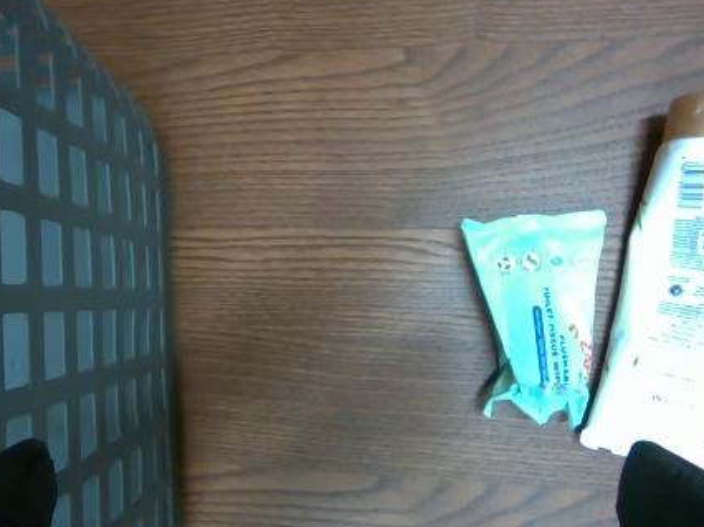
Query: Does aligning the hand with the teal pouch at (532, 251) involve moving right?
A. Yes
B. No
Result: A.
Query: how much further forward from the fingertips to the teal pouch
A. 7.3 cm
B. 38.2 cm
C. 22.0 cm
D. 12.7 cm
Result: C.
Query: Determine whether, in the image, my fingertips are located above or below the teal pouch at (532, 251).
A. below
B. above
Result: A.
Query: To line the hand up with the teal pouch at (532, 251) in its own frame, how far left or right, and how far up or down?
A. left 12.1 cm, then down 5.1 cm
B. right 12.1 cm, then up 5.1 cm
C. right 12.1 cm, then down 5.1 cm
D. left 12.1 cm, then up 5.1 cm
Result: C.
